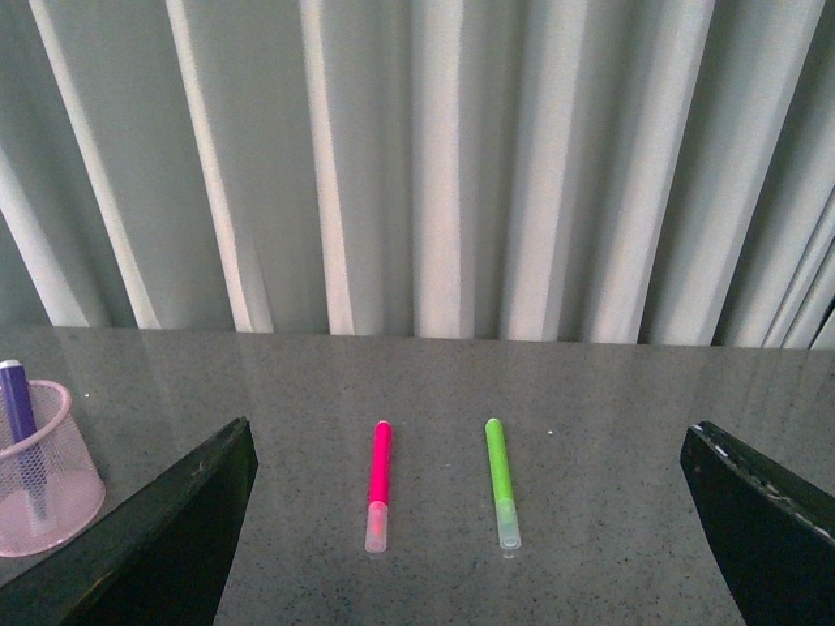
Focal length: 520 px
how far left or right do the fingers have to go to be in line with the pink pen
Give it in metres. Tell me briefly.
Should be 0.041 m left.
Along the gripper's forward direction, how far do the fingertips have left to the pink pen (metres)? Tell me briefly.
Around 0.252 m to go.
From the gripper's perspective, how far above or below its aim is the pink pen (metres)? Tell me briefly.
0.263 m down relative to the gripper axis.
